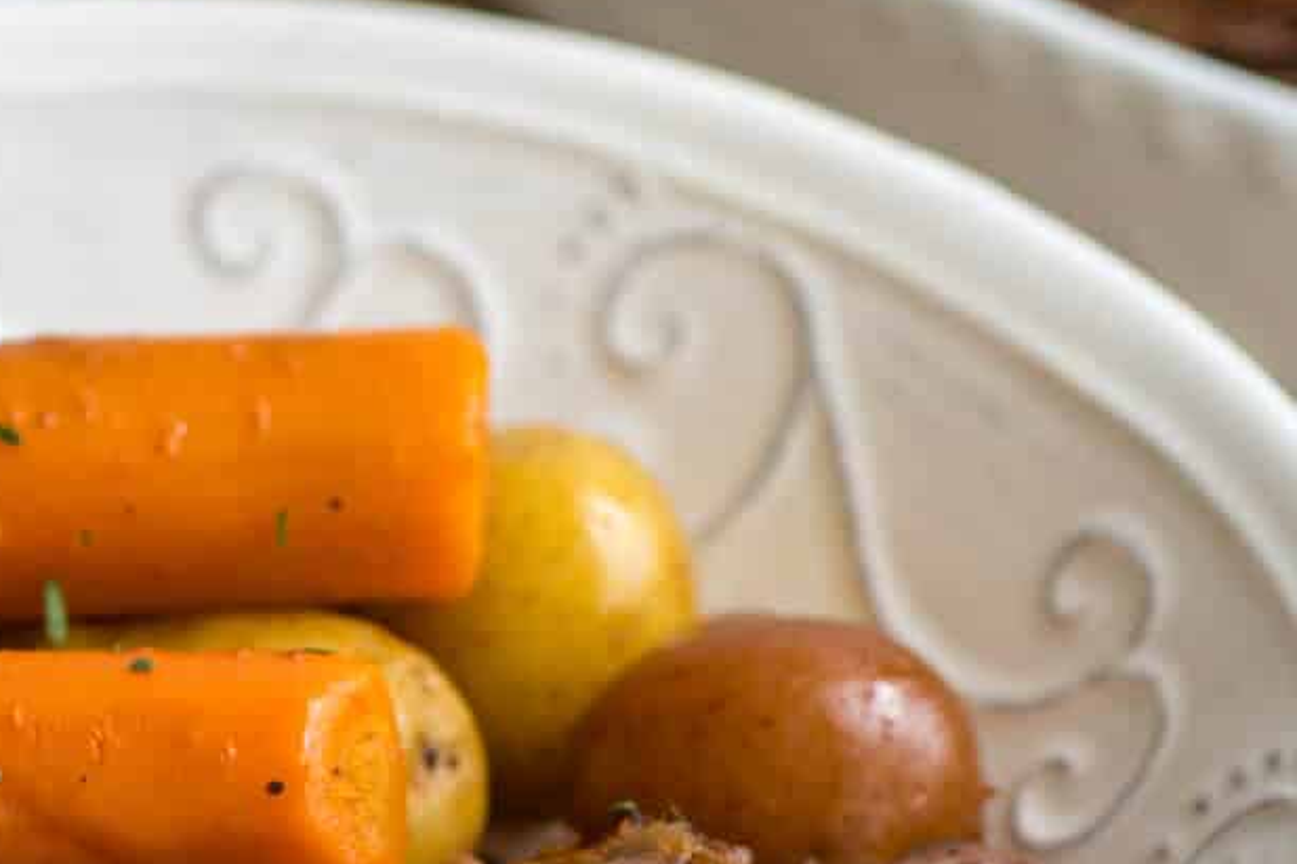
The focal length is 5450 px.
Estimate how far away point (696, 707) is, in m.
0.465
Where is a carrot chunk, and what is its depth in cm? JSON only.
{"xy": [32, 783], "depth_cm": 44.3}
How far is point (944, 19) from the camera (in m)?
0.546
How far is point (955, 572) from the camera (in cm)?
50.0
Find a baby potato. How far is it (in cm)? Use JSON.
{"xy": [785, 747], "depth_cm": 46.0}
